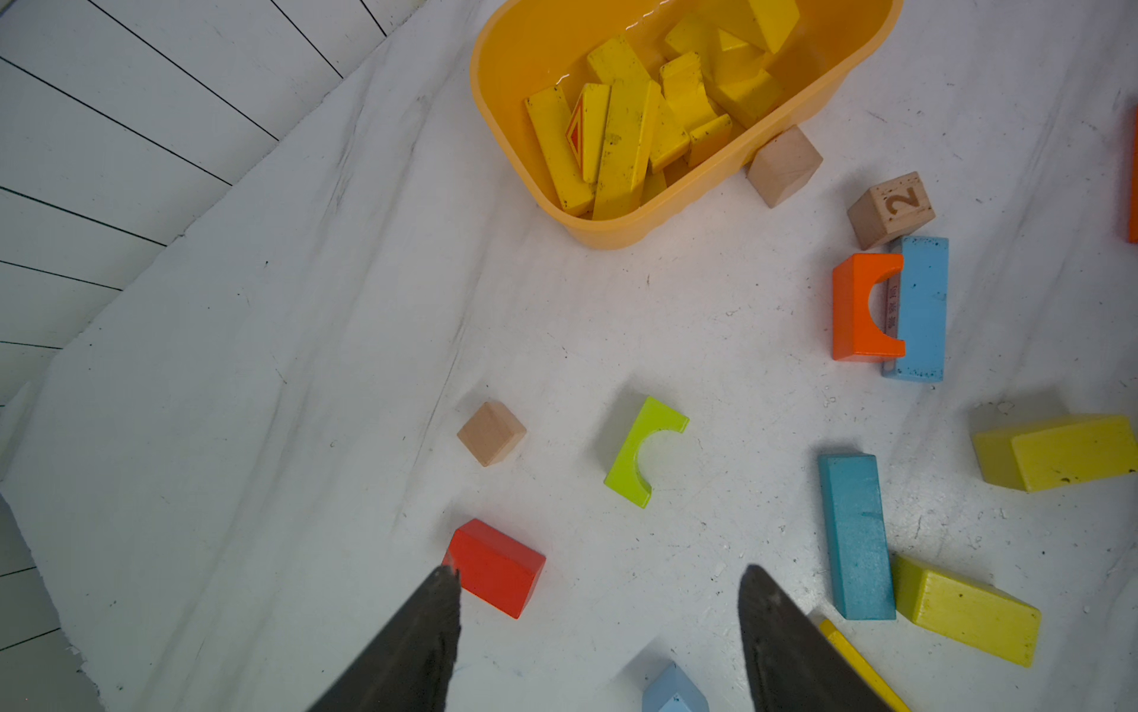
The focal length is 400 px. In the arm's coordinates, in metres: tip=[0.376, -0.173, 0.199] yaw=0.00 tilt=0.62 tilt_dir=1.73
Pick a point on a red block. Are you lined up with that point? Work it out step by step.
Red block: at (495, 565)
Where the gripper would land if lowered straight down: (616, 482)
Gap right in the image ≈ -0.077 m
Gap up in the image ≈ -0.049 m
Image right, in the arm's axes = (cos(yaw), sin(yaw)) = (cos(0.00), sin(0.00)) = (1.000, 0.000)
Image up, in the arm's axes = (-sin(yaw), cos(yaw)) = (0.000, 1.000)
Move = gap right · image right + gap up · image up = -0.077 · (1.000, 0.000) + (-0.049) · (0.000, 1.000) = (-0.077, -0.049) m
New position = tip + move = (0.376, -0.173) + (-0.077, -0.049) = (0.299, -0.222) m
Distance to move = √((-0.077)² + (-0.049)²) = 0.091 m
Lined up (within 0.02 m)? 0.091 ≥ 0.02, so no
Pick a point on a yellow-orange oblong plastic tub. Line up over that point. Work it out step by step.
Yellow-orange oblong plastic tub: at (539, 38)
Where the gripper would land if lowered straight down: (616, 482)
Gap right in the image ≈ -0.050 m
Gap up in the image ≈ 0.284 m
Image right, in the arm's axes = (cos(yaw), sin(yaw)) = (cos(0.00), sin(0.00)) = (1.000, 0.000)
Image up, in the arm's axes = (-sin(yaw), cos(yaw)) = (0.000, 1.000)
Move = gap right · image right + gap up · image up = -0.050 · (1.000, 0.000) + 0.284 · (0.000, 1.000) = (-0.050, 0.284) m
New position = tip + move = (0.376, -0.173) + (-0.050, 0.284) = (0.326, 0.111) m
Distance to move = √((-0.050)² + 0.284²) = 0.288 m
Lined up to begin with (within 0.02 m)? 0.288 ≥ 0.02, so no
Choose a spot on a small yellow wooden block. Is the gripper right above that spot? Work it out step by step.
Small yellow wooden block: at (547, 107)
Where the gripper would land if lowered straight down: (616, 482)
Gap right in the image ≈ -0.048 m
Gap up in the image ≈ 0.248 m
Image right, in the arm's axes = (cos(yaw), sin(yaw)) = (cos(0.00), sin(0.00)) = (1.000, 0.000)
Image up, in the arm's axes = (-sin(yaw), cos(yaw)) = (0.000, 1.000)
Move = gap right · image right + gap up · image up = -0.048 · (1.000, 0.000) + 0.248 · (0.000, 1.000) = (-0.048, 0.248) m
New position = tip + move = (0.376, -0.173) + (-0.048, 0.248) = (0.328, 0.075) m
Distance to move = √((-0.048)² + 0.248²) = 0.253 m
Lined up (within 0.02 m)? 0.253 ≥ 0.02, so no
